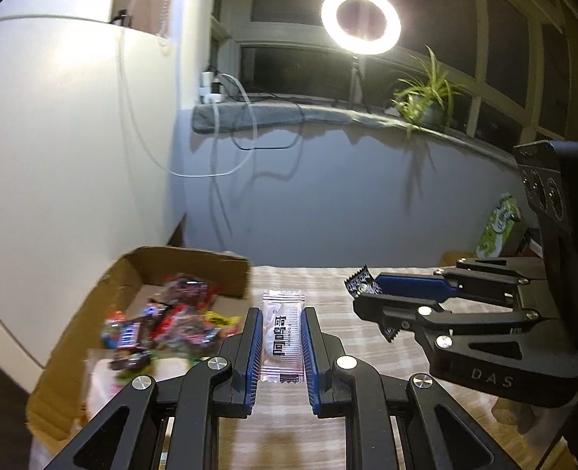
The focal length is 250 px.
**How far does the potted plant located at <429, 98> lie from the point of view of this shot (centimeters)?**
57.7

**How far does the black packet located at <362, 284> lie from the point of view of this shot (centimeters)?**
16.1

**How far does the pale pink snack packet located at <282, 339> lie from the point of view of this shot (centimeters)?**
10.9

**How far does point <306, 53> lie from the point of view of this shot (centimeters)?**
112.9

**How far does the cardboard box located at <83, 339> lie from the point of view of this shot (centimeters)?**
17.5

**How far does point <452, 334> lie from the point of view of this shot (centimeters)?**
9.3

